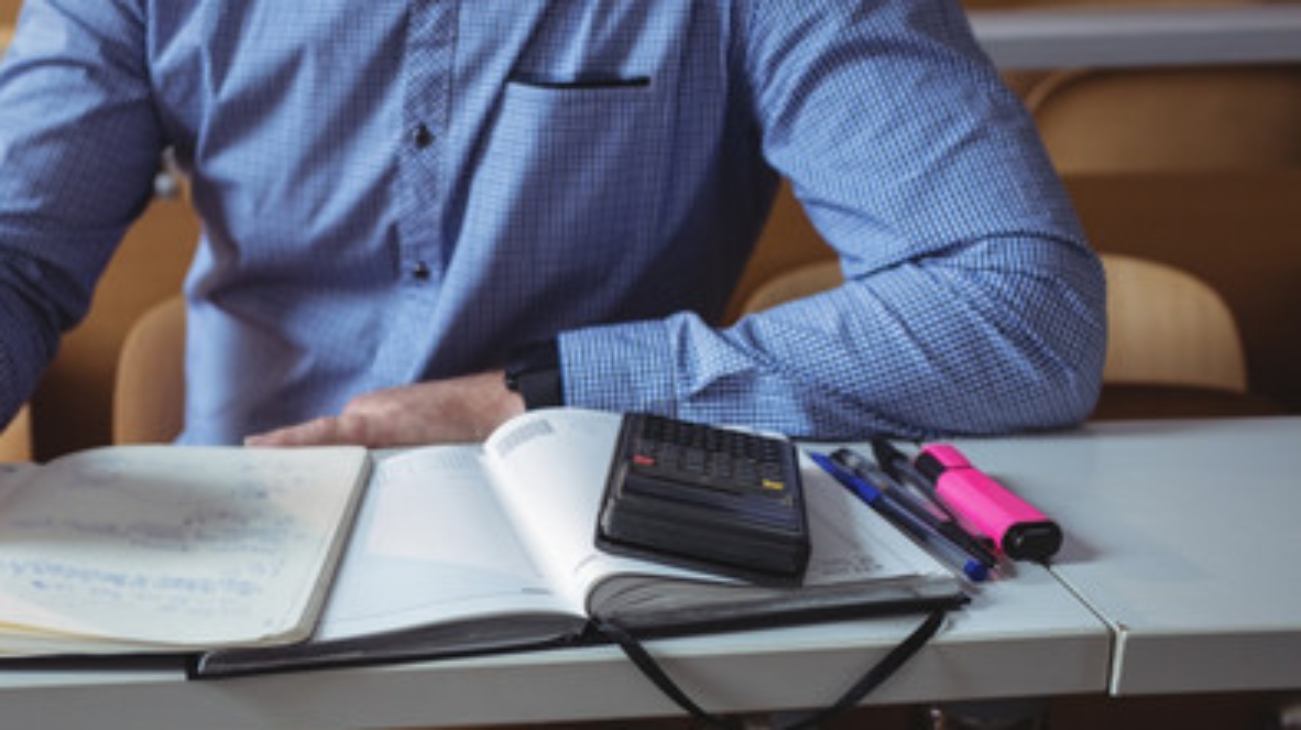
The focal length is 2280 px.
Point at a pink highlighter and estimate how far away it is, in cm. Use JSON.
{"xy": [988, 507], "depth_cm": 91.3}
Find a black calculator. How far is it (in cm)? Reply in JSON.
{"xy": [704, 500], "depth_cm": 87.8}
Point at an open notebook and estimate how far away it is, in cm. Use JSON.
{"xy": [553, 569], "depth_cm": 87.6}
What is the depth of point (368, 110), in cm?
127.3
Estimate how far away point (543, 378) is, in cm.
113.0
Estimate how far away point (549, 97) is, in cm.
123.7
